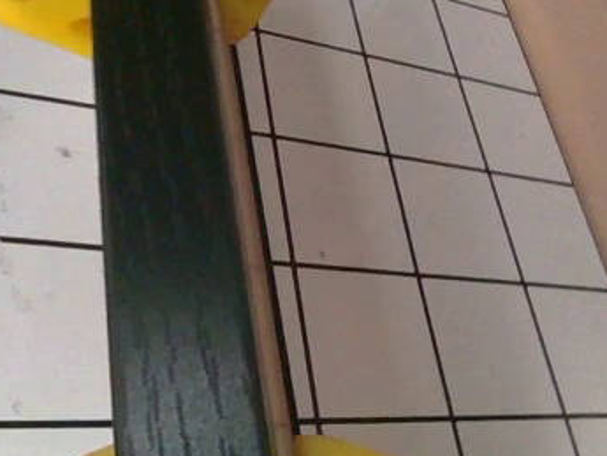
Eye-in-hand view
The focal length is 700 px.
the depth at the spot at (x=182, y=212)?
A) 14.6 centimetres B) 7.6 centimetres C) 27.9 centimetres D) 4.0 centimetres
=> B) 7.6 centimetres
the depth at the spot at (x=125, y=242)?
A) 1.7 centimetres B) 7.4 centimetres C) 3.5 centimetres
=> B) 7.4 centimetres
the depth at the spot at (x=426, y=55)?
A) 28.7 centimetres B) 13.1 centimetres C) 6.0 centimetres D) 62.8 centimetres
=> D) 62.8 centimetres
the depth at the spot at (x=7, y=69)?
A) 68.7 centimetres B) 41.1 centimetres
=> B) 41.1 centimetres
